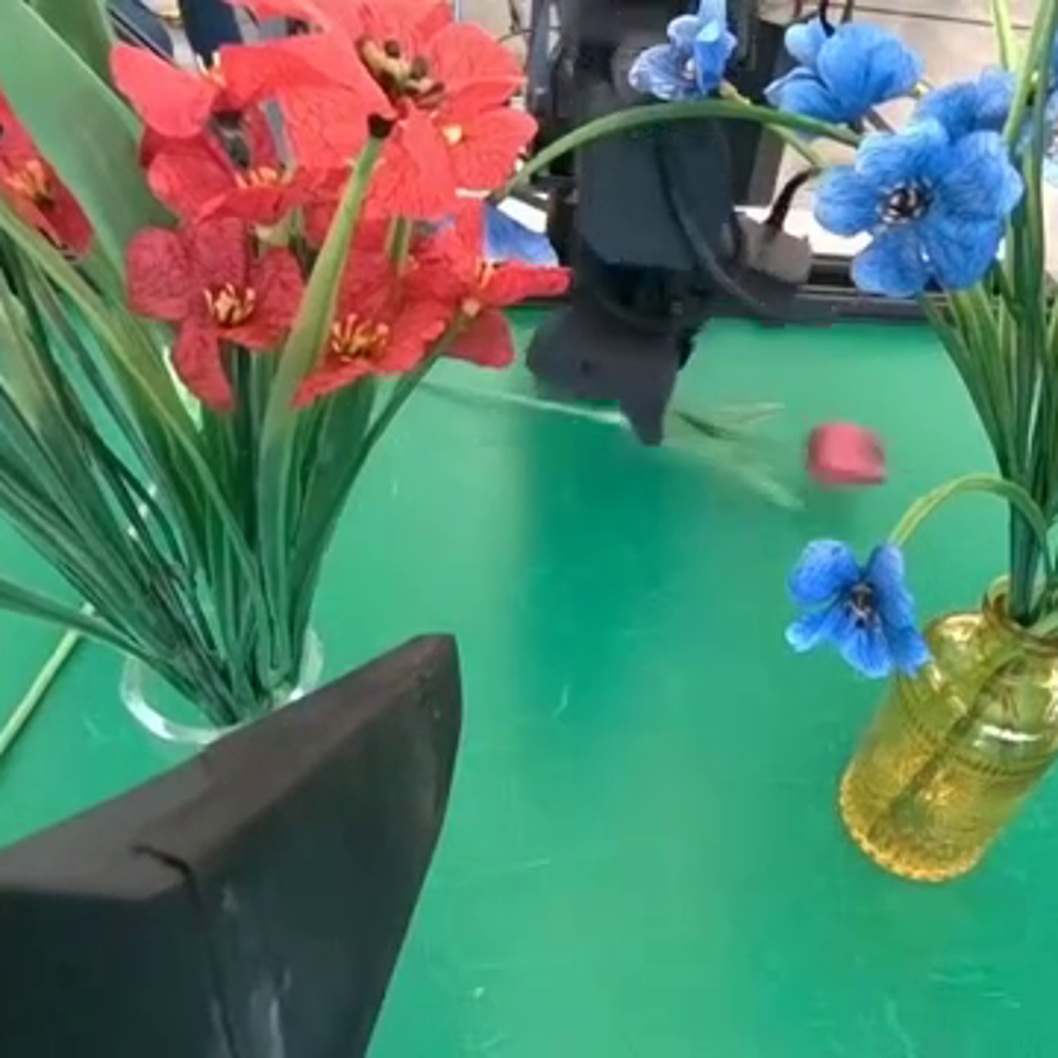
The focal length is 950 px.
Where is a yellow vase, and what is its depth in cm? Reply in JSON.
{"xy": [965, 739], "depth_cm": 31.5}
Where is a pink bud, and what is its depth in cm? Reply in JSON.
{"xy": [839, 451], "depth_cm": 55.8}
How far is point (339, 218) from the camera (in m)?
0.147
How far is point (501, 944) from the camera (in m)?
0.332
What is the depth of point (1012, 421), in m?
0.255
